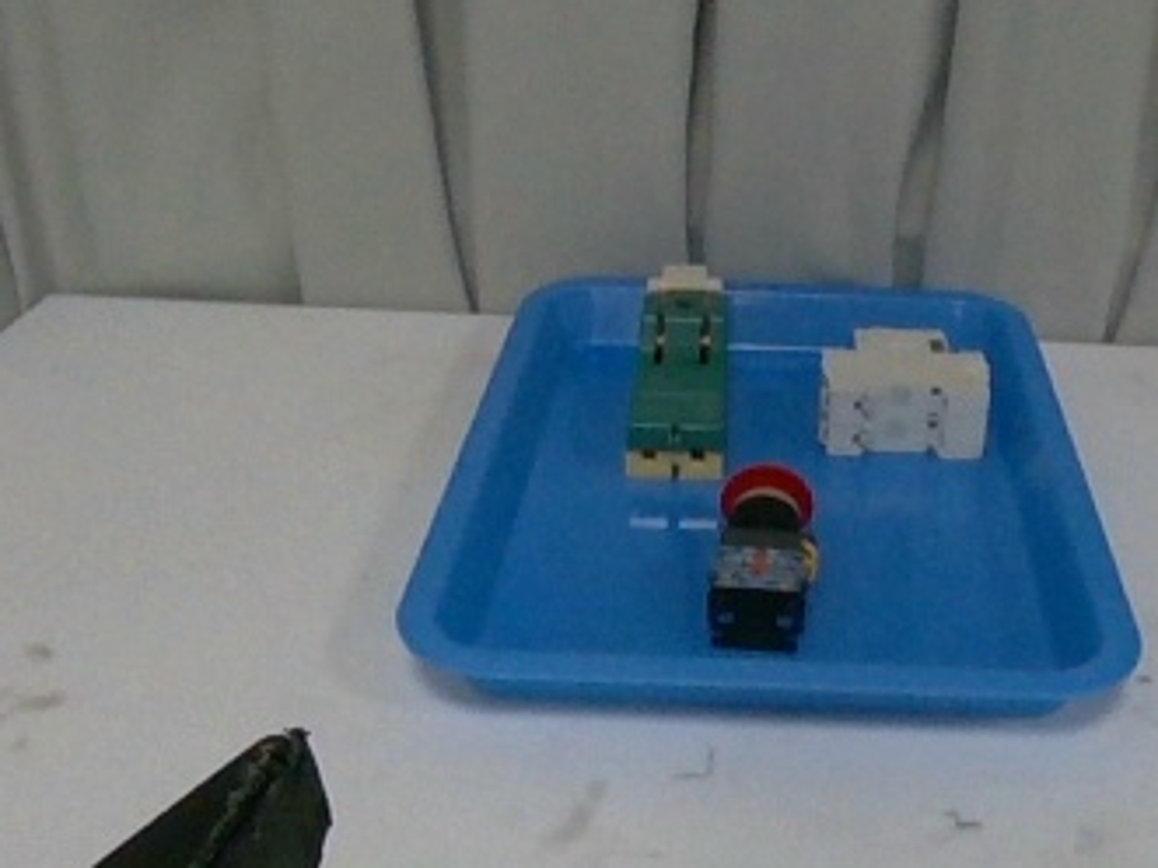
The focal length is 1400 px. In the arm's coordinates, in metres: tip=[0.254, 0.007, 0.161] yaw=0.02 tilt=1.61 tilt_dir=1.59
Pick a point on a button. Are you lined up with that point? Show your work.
Button: at (764, 558)
Where the gripper would land if lowered vertically: below the image
Error right in the image ≈ 0.008 m
Error up in the image ≈ 0.356 m
Image right, in the arm's axes = (cos(yaw), sin(yaw)) = (cos(0.02), sin(0.02)) = (1.000, 0.020)
Image up, in the arm's axes = (-sin(yaw), cos(yaw)) = (-0.020, 1.000)
Move = error right · image right + error up · image up = 0.008 · (1.000, 0.020) + 0.356 · (-0.020, 1.000) = (0.001, 0.356) m
Goal = tip + move = (0.254, 0.007) + (0.001, 0.356) = (0.255, 0.363) m
Distance to move = √(0.001² + 0.356²) = 0.356 m
Lined up (within 0.02 m)? 0.356 ≥ 0.02, so no
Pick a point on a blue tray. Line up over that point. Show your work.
Blue tray: at (540, 610)
Where the gripper would land if lowered vertically: below the image
Error right in the image ≈ -0.077 m
Error up in the image ≈ 0.368 m
Image right, in the arm's axes = (cos(yaw), sin(yaw)) = (cos(0.02), sin(0.02)) = (1.000, 0.020)
Image up, in the arm's axes = (-sin(yaw), cos(yaw)) = (-0.020, 1.000)
Move = error right · image right + error up · image up = -0.077 · (1.000, 0.020) + 0.368 · (-0.020, 1.000) = (-0.084, 0.366) m
Goal = tip + move = (0.254, 0.007) + (-0.084, 0.366) = (0.170, 0.373) m
Distance to move = √((-0.084)² + 0.366²) = 0.376 m
Lined up to begin with (within 0.02 m)? 0.376 ≥ 0.02, so no
